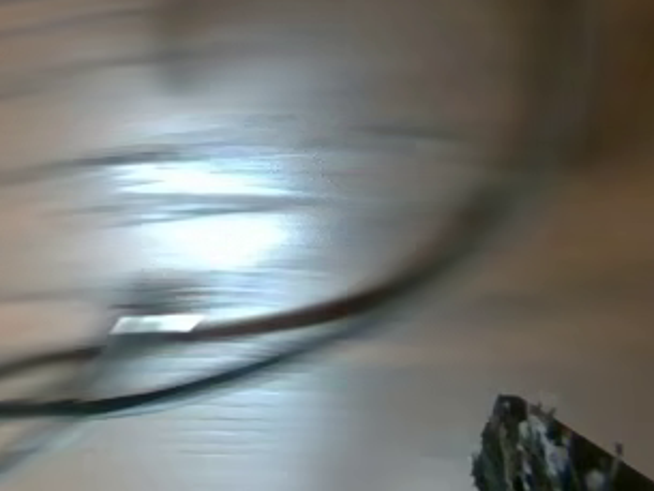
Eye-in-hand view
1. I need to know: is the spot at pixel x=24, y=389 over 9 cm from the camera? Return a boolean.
true
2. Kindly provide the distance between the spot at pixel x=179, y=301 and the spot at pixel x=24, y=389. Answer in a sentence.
The actual distance between the spot at pixel x=179, y=301 and the spot at pixel x=24, y=389 is close to 5.7 cm.
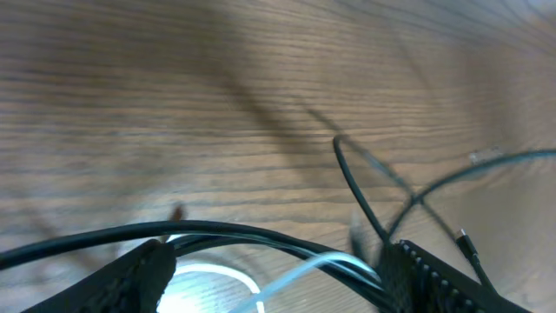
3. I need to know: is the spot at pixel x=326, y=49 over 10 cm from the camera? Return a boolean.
true
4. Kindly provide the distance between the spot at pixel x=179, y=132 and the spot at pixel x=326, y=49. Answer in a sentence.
The actual distance between the spot at pixel x=179, y=132 and the spot at pixel x=326, y=49 is close to 14.5 cm.
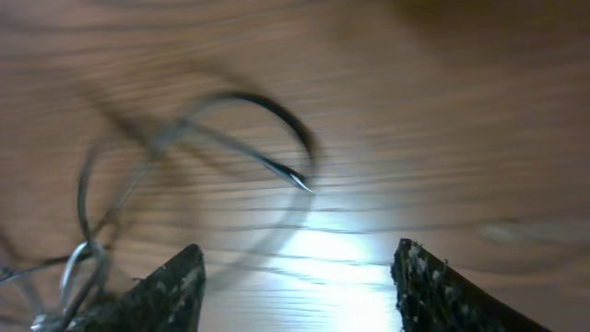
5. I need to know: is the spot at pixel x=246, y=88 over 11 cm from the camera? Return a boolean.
true
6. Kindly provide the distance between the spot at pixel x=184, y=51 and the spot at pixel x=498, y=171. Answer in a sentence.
The actual distance between the spot at pixel x=184, y=51 and the spot at pixel x=498, y=171 is close to 21.4 cm.
